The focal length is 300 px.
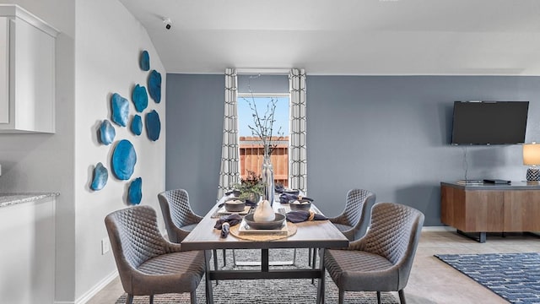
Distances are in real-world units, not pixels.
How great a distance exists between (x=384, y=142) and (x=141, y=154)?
3.36 m

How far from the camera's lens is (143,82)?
11.5 feet

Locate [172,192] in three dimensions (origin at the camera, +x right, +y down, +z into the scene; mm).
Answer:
(-922, 387, 2803)

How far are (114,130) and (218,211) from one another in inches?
53.1

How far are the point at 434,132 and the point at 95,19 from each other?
446 centimetres

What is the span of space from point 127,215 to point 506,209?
446 centimetres

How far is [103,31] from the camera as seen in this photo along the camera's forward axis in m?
2.64

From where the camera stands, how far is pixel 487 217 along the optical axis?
386 centimetres

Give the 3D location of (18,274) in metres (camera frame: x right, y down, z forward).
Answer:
(-1.64, 0.80, 1.93)

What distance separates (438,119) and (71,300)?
4849 mm

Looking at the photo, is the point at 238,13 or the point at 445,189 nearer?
the point at 238,13

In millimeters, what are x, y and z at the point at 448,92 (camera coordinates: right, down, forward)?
(2666, -889, 4426)

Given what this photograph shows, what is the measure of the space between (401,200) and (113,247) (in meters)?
3.98

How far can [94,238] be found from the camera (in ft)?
8.28

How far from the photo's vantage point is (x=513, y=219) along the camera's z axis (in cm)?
386

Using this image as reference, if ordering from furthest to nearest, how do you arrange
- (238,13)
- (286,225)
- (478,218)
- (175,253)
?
(478,218), (238,13), (175,253), (286,225)

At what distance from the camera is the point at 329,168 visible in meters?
4.42

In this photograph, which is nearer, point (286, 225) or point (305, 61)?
point (286, 225)

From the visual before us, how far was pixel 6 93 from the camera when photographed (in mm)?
1896

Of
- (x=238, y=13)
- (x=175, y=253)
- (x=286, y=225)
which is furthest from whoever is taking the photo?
(x=238, y=13)

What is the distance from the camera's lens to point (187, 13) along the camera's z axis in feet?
10.6

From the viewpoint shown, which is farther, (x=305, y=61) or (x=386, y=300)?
(x=305, y=61)

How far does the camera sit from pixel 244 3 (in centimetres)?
307
